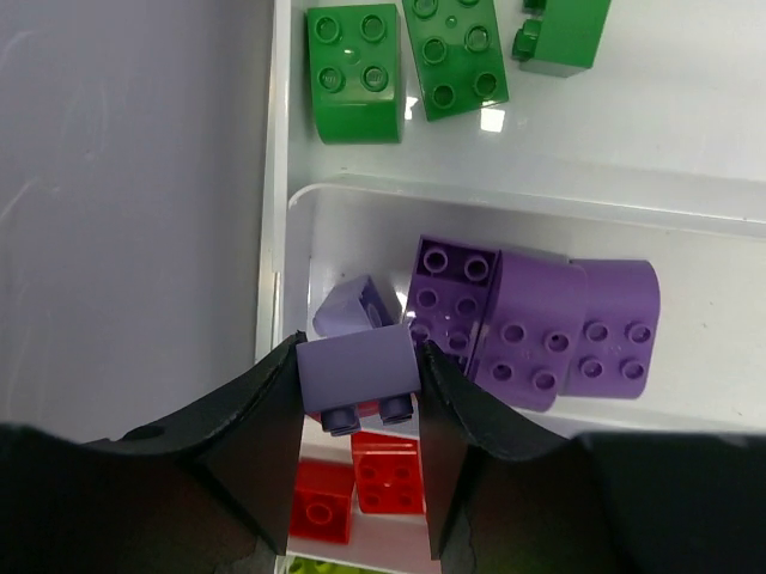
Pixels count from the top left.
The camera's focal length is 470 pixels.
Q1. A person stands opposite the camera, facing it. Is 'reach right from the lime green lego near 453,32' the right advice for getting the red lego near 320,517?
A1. yes

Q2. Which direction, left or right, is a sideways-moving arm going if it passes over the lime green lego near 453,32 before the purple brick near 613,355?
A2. right

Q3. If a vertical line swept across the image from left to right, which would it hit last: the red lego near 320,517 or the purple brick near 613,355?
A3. the purple brick

